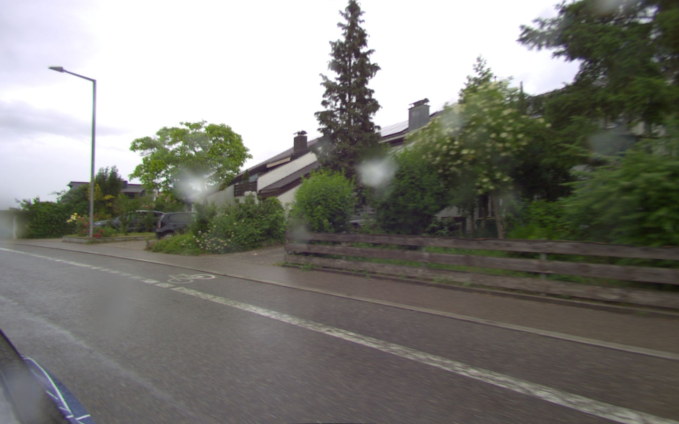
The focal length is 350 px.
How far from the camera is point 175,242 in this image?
1307 cm

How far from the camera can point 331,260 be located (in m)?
8.14

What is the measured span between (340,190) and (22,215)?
25681 millimetres

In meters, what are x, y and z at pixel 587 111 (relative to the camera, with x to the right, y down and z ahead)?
(5.57, -2.11, 7.76)

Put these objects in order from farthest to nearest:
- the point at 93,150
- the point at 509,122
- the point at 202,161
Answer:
the point at 202,161 → the point at 93,150 → the point at 509,122

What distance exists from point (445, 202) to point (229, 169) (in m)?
15.8

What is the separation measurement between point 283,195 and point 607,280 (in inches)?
645

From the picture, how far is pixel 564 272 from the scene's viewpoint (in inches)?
224

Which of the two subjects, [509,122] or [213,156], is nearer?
[509,122]

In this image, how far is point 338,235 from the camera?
8.10 meters

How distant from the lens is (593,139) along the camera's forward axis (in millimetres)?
6912

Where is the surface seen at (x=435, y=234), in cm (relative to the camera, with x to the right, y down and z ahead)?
(188, 43, 656)

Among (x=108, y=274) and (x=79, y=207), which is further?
(x=79, y=207)

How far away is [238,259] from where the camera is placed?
1073 centimetres

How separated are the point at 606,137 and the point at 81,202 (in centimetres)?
3107

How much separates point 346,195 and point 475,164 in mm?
3244

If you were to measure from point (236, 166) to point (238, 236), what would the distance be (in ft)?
33.7

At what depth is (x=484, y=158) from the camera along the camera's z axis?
8127 millimetres

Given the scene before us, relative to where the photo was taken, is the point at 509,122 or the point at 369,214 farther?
the point at 369,214

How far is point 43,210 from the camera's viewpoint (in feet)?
79.4

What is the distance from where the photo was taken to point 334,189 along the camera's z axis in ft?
29.8

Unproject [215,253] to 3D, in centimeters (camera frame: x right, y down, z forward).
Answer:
(-409, 145, 1216)

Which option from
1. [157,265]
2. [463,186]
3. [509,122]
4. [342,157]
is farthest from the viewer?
[342,157]
